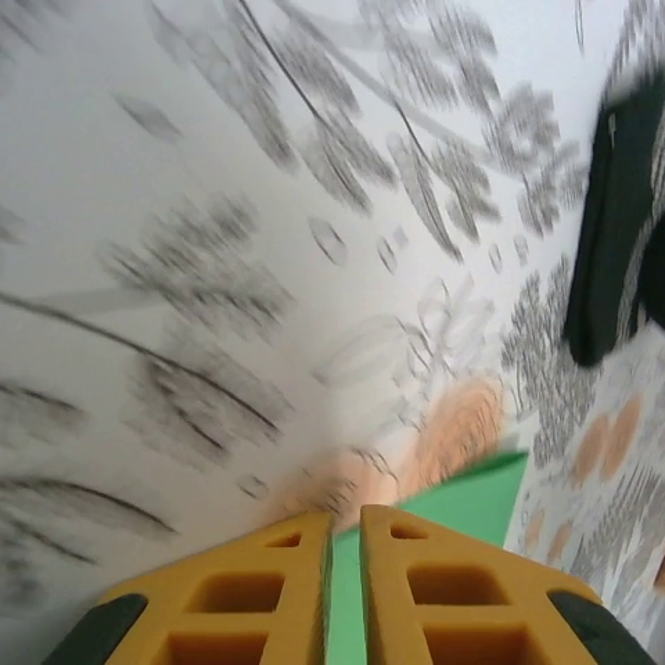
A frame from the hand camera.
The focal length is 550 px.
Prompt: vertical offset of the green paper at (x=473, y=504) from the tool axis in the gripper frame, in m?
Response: Down by 0.026 meters.

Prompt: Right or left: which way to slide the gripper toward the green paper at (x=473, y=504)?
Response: Right.

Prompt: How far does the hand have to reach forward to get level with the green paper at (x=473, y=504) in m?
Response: 0.036 meters.

